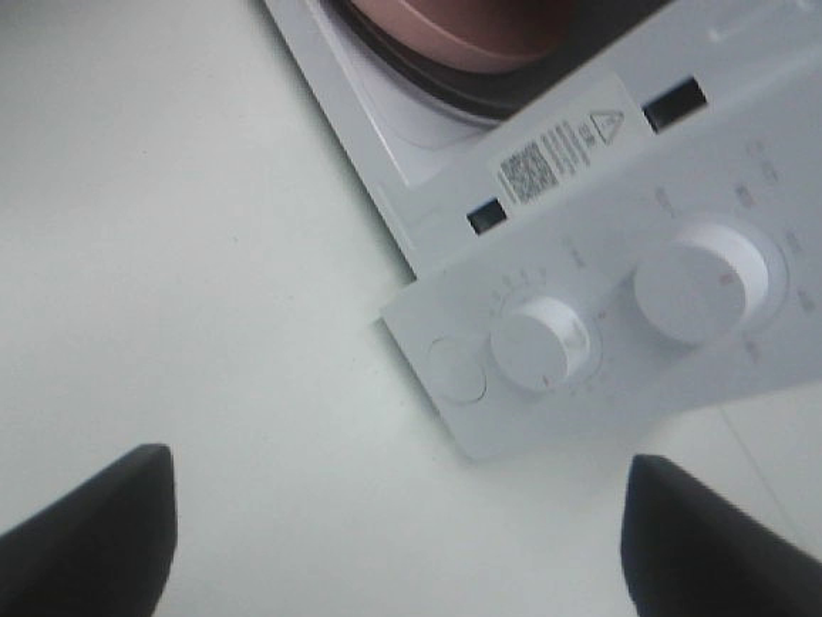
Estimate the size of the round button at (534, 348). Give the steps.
Physical size ≈ 3.9 cm
Edge pixels: (500, 366), (582, 324)
Apparent size = √((582 - 500)² + (366 - 324)²) = 92 px
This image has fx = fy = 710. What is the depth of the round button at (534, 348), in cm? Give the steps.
Distance from the camera = focal length × physical size / apparent size = 710 × 3.9 / 92 = 30.1 cm
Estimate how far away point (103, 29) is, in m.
0.340
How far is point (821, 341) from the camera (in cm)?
22.5
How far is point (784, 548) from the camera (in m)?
0.087
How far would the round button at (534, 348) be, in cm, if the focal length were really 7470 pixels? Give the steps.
Distance from the camera = focal length × physical size / apparent size = 7470 × 3.9 / 92 = 316.7 cm
